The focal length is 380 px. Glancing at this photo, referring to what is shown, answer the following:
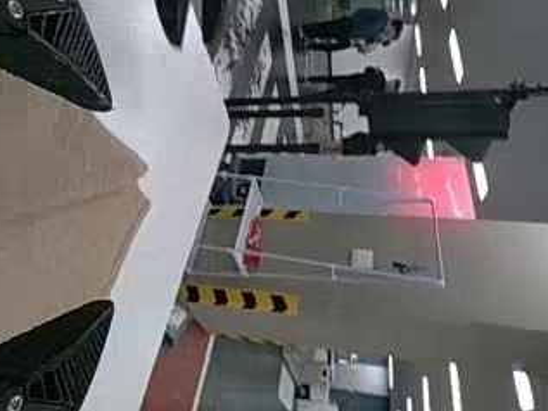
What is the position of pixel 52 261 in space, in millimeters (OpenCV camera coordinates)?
(-233, 59, 385)

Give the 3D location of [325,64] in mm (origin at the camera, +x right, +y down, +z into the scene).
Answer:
(980, -2689, 7168)

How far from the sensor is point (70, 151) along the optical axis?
1.314ft

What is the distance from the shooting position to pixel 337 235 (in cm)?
247.8

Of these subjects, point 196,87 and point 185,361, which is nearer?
point 196,87

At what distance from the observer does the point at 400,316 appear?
210.6cm

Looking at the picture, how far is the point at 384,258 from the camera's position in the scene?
2329 mm

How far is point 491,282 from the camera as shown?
6.974 feet

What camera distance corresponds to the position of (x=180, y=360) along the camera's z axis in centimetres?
255.5

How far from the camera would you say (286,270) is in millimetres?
2358

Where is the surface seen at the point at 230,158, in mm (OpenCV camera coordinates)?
(-368, -401, 3157)

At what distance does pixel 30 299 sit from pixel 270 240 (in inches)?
85.78

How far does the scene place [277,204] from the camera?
2.714m

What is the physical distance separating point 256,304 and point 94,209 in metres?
1.966

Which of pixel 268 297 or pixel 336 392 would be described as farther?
pixel 336 392

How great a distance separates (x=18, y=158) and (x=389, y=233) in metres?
2.318

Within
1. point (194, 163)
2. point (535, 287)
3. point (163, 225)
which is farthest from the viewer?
point (535, 287)

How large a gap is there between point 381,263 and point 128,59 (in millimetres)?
2059

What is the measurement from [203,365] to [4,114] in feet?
9.807

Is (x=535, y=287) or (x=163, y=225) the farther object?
(x=535, y=287)

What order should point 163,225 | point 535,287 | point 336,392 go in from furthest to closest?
point 336,392 → point 535,287 → point 163,225

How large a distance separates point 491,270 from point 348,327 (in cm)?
88.7

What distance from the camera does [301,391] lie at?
28.403 ft
